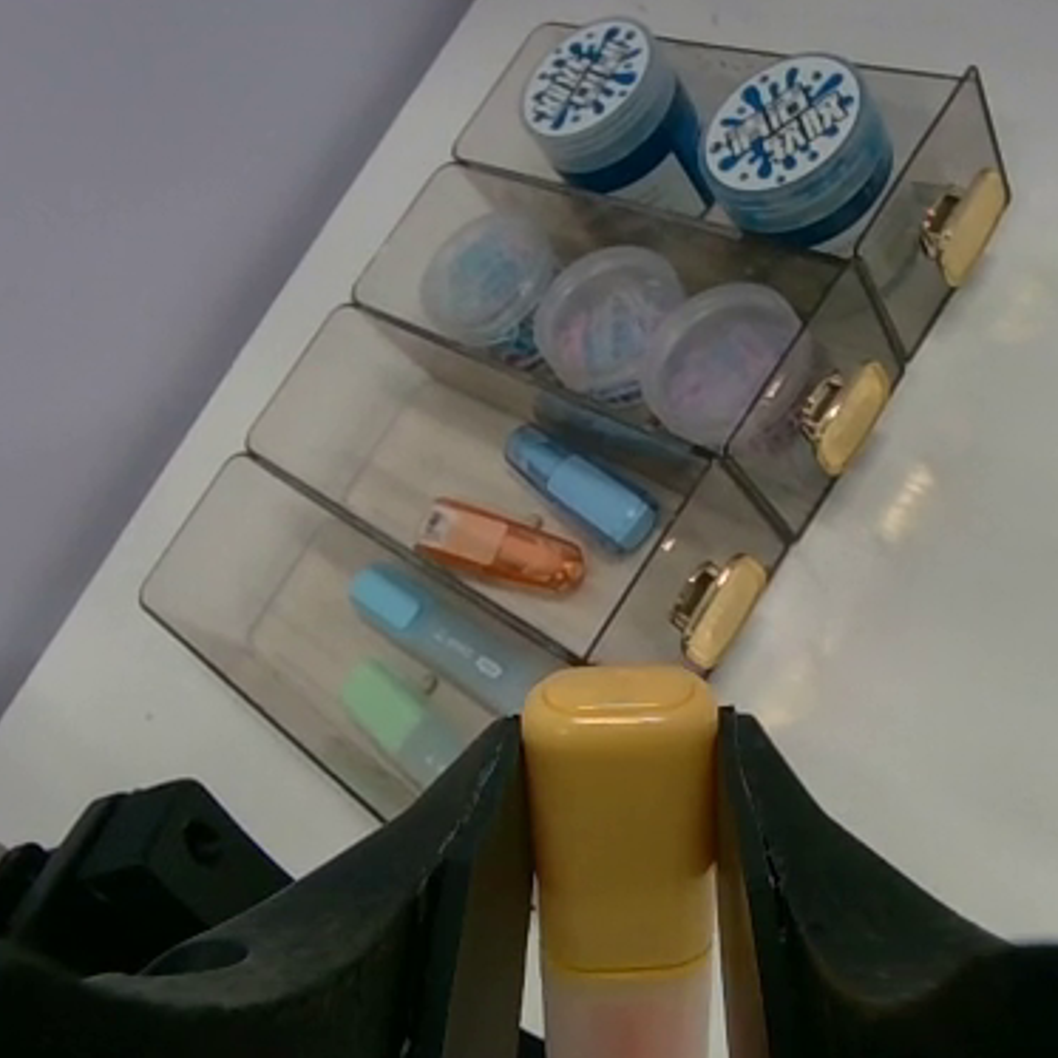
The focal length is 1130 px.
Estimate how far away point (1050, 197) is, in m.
0.416
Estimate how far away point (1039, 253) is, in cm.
40.8
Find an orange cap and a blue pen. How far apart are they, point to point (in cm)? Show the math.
Orange cap: pixel (619, 741), depth ≈ 12.7 cm
Blue pen: pixel (475, 656), depth ≈ 43.2 cm
Difference across the image ≈ 6.8 cm
Depth difference = 43.2 - 12.7 = 30.5 cm
Straight-line distance = √(difference across the image² + depth difference²) = √(6.8² + 30.5²) = 31.2 cm
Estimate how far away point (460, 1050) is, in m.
0.087
